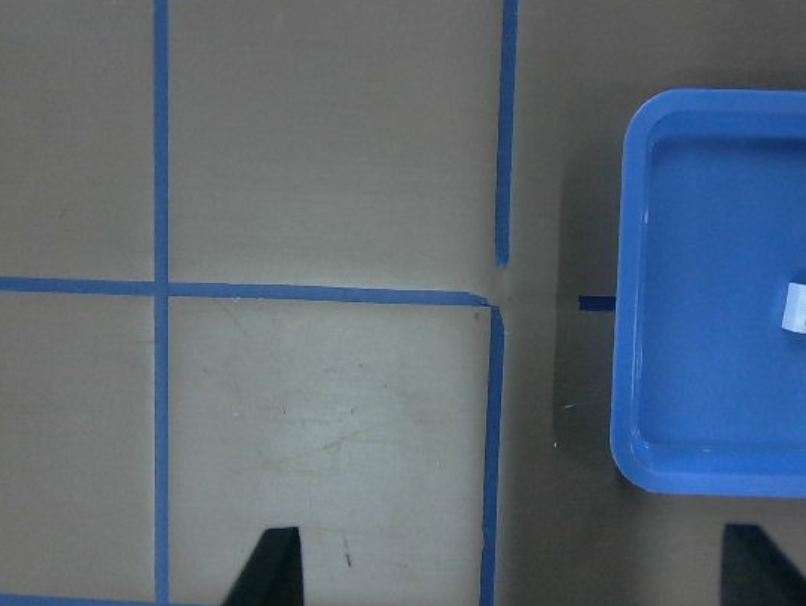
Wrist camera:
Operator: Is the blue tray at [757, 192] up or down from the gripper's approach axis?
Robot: up
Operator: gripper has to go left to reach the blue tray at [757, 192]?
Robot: nope
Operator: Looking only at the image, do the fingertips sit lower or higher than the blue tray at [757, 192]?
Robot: lower
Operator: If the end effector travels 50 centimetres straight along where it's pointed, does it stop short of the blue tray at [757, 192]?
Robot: nope
